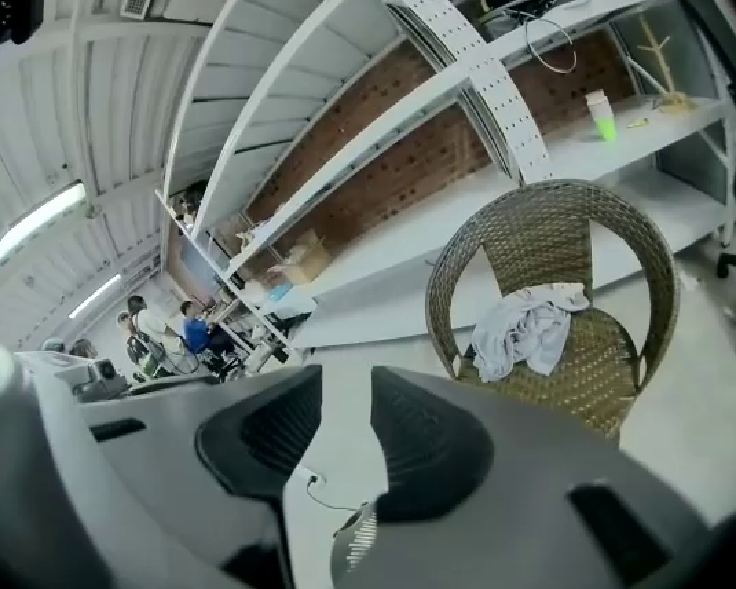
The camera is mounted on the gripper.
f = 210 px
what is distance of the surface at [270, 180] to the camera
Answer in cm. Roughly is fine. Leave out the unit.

146

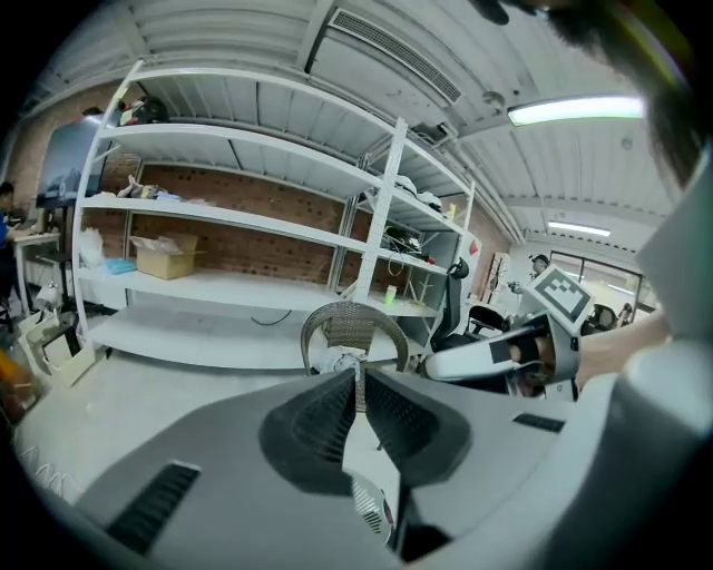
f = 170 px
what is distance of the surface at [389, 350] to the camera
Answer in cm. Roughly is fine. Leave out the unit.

153

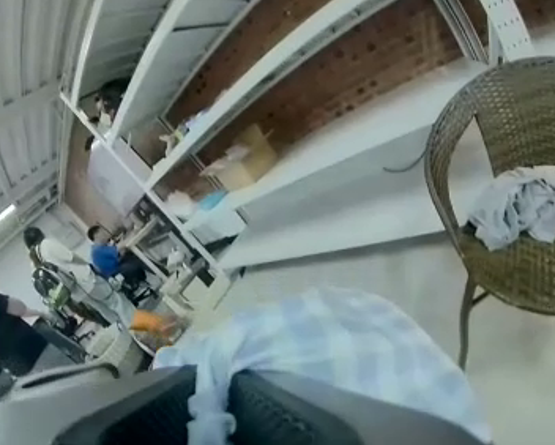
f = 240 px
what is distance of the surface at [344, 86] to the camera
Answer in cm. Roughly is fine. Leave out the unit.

134

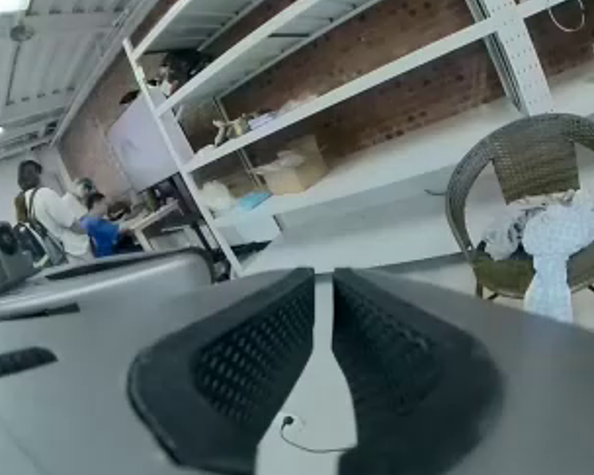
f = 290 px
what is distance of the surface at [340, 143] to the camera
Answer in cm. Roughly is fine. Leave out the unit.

195

